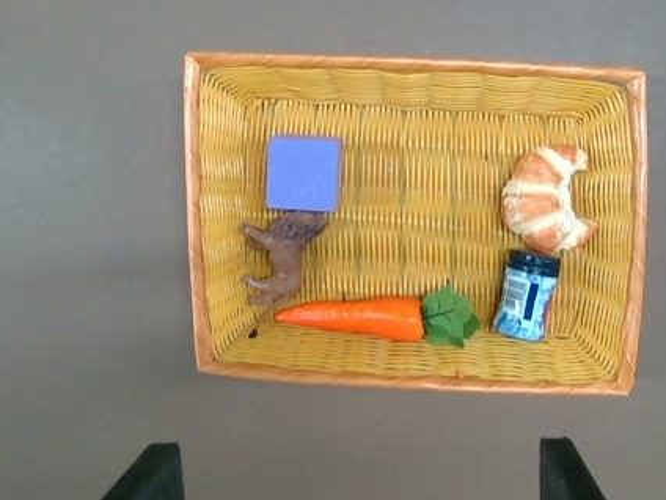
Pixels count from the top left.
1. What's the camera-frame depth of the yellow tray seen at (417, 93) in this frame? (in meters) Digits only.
0.53
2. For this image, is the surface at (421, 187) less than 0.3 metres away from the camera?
No
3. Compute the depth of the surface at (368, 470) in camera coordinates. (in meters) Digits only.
0.63
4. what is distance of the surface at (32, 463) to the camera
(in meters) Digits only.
0.67
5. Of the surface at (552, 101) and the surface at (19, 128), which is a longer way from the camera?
surface at (19, 128)
